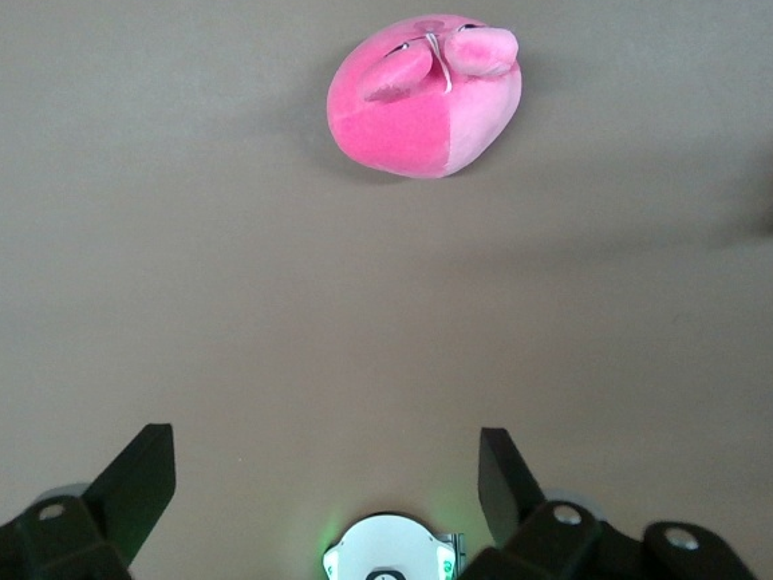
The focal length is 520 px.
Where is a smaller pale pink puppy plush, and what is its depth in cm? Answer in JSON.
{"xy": [419, 98], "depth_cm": 41.4}
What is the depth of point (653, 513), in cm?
69.3
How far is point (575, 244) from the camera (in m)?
0.609
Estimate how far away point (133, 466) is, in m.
0.127
